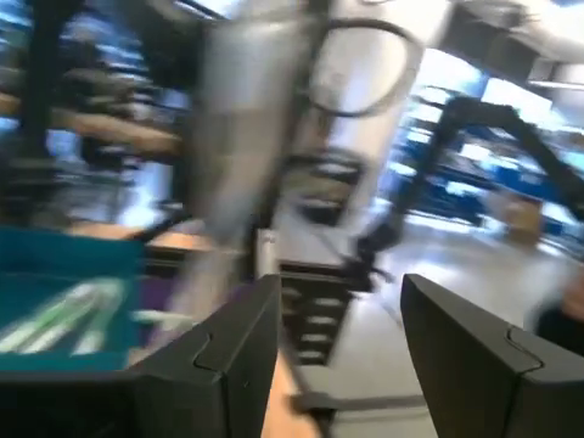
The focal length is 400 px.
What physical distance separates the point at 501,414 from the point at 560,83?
5.780 m

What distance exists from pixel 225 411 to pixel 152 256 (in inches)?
25.59

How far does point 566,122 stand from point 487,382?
562.3 cm

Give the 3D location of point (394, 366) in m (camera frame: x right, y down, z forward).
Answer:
(0.561, 0.807, 2.114)

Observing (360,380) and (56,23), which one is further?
(360,380)

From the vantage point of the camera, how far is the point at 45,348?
0.438 m

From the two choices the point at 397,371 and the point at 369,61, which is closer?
the point at 397,371

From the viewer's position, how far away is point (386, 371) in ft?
6.701

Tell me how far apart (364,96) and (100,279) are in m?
4.279

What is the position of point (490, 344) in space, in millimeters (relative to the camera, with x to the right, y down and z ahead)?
(34, 21, 65)

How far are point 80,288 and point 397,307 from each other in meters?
2.573

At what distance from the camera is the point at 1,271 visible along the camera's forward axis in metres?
0.545

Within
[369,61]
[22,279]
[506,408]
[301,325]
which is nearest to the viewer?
[506,408]

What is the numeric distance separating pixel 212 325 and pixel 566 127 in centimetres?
564.4

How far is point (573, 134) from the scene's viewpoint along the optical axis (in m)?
4.503

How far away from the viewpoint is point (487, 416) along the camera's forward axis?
64mm

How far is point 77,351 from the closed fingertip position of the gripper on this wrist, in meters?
0.443

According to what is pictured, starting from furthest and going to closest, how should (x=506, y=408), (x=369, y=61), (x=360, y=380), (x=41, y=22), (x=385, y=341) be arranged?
(x=369, y=61) > (x=385, y=341) > (x=360, y=380) > (x=41, y=22) > (x=506, y=408)

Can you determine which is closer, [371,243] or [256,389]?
[256,389]

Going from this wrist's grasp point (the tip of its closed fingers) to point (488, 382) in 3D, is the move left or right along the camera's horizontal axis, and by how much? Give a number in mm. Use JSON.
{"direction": "right", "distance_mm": 17}

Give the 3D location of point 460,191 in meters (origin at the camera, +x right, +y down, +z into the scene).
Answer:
(2.094, -0.341, 4.797)

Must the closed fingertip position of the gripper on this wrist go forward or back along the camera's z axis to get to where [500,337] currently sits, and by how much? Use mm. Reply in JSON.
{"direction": "back", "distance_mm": 41}

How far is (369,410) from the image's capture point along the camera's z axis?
5.673 ft

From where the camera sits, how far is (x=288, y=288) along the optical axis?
0.753 metres

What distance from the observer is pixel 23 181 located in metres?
0.533

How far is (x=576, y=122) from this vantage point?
4447 millimetres

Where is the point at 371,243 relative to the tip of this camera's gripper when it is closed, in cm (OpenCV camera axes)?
(14.6, 3.0, 68.2)
